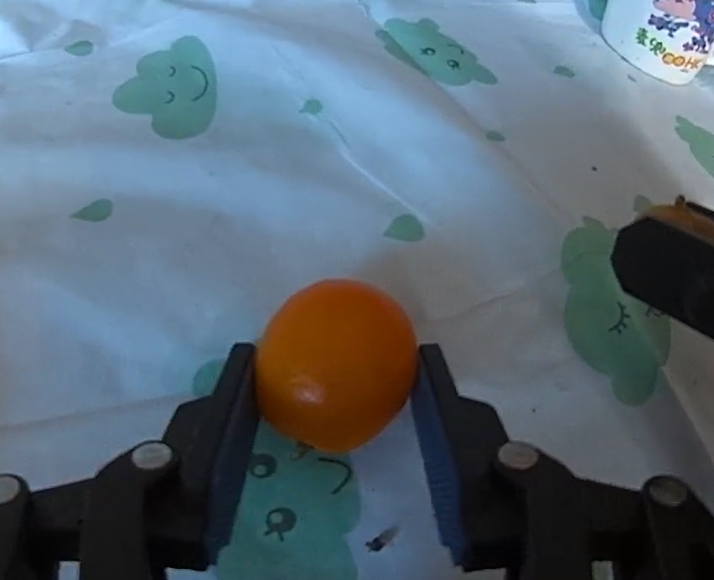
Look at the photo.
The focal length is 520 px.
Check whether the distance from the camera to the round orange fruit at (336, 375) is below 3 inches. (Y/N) N
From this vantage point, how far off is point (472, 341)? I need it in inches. Its depth is about 5.6 inches.
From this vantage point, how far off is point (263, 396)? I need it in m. Its depth is about 0.106 metres.
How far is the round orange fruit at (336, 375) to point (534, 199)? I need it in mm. About 105 millimetres apart.
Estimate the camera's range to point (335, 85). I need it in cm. Looks like 19.3 centimetres.
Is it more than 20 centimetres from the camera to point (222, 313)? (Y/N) N
